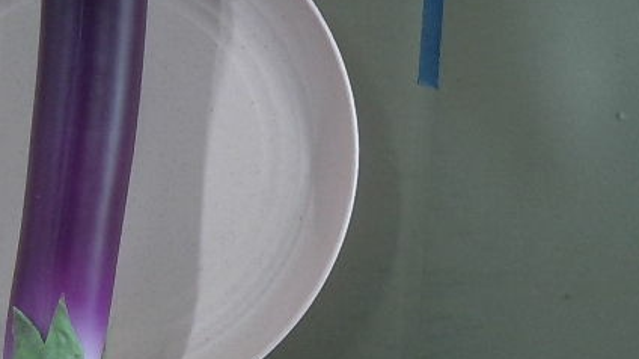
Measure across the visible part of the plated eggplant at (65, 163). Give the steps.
Actual span ≈ 3.8 cm
Edge pixels: (28, 160), (130, 170)
Span in pixels = sqrt((130 - 28)^2 + (170 - 160)^2) = 102 px
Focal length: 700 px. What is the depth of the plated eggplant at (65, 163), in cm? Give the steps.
Depth = focal length * actual span / span in pixels = 700 * 3.8 / 102 = 26.1 cm
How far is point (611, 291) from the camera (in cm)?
34.2
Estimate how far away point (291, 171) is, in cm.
31.7
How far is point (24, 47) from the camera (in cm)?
30.8
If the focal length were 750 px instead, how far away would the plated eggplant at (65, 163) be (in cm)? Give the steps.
Depth = focal length * actual span / span in pixels = 750 * 3.8 / 102 = 27.9 cm
